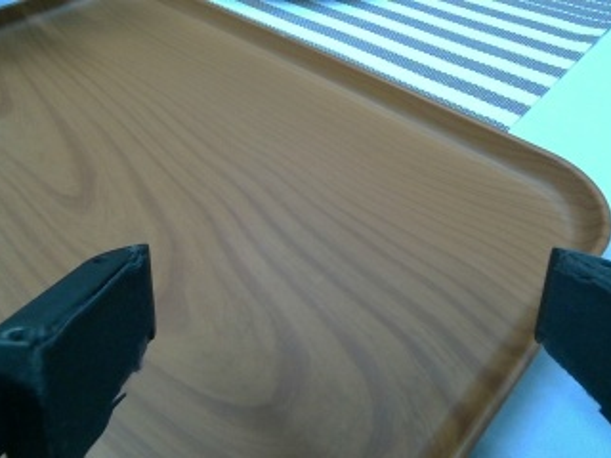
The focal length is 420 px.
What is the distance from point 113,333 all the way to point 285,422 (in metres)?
0.067

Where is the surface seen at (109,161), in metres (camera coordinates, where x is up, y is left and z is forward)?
(0.032, 0.093, 0.195)

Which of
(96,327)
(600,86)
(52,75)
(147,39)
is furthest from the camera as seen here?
(147,39)

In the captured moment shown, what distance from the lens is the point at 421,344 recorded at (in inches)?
5.18

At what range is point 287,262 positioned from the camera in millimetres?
154

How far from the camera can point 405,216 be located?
16.5 centimetres

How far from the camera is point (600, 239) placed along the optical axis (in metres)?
0.145

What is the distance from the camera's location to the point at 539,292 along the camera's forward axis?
141 mm

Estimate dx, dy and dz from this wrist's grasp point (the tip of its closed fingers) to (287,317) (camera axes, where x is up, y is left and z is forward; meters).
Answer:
(-0.023, 0.014, 0.027)

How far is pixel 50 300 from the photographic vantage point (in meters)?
0.064

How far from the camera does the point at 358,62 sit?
9.76 inches

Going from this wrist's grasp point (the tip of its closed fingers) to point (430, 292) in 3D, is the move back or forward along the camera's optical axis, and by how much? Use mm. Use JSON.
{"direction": "forward", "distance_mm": 30}

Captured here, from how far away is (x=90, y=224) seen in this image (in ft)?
0.561

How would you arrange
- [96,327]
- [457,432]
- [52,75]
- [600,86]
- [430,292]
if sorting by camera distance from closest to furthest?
[96,327], [457,432], [430,292], [600,86], [52,75]

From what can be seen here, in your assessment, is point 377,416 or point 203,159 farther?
point 203,159

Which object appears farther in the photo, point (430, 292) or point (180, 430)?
point (430, 292)

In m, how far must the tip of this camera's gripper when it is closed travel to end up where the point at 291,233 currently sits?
0.052

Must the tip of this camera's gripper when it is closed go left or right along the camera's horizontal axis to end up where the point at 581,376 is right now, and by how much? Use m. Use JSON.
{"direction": "right", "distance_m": 0.044}

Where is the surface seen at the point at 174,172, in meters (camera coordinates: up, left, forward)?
(0.026, 0.059, 0.188)

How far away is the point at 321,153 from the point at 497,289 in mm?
94

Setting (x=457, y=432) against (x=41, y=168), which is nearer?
(x=457, y=432)

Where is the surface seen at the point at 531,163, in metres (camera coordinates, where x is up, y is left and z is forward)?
(0.028, -0.094, 0.173)

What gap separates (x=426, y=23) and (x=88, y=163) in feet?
0.738

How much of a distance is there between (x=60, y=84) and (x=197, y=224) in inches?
5.87

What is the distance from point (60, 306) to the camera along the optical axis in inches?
2.44

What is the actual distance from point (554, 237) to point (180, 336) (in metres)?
0.139

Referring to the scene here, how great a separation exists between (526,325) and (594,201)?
0.060 m
